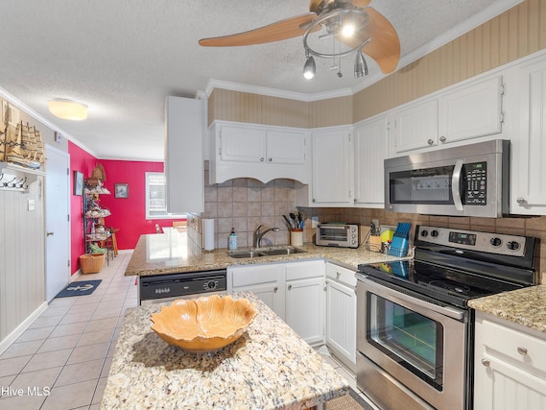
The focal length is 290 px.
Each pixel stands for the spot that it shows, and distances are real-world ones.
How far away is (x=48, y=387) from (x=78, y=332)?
0.94 m

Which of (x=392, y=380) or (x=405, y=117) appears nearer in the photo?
(x=392, y=380)

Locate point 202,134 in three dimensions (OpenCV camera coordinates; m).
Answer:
(-0.67, -0.67, 2.75)

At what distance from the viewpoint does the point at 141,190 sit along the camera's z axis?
691 centimetres

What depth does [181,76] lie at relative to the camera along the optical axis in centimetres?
240

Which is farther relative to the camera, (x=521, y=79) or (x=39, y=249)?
(x=39, y=249)

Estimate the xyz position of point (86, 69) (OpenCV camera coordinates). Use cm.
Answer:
(-147, -107, 226)

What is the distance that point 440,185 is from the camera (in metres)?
1.82

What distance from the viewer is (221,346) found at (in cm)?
87

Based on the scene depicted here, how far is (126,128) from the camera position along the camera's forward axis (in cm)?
407

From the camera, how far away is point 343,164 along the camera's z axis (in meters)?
2.71

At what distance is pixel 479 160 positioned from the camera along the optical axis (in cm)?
159

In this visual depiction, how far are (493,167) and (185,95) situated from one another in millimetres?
2570

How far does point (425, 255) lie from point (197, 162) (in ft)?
6.75

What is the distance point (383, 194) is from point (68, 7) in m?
2.36

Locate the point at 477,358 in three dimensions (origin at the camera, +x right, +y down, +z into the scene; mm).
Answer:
(958, 720, 1366)

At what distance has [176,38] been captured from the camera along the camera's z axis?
1847mm

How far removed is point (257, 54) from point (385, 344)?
2.15 meters

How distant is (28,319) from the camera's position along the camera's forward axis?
3.09 metres

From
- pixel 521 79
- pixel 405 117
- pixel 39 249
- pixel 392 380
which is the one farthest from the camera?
pixel 39 249

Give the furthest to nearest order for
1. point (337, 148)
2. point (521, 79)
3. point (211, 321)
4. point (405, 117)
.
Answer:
1. point (337, 148)
2. point (405, 117)
3. point (521, 79)
4. point (211, 321)

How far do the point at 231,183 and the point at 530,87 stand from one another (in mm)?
2207

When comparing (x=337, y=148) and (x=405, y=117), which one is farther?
(x=337, y=148)
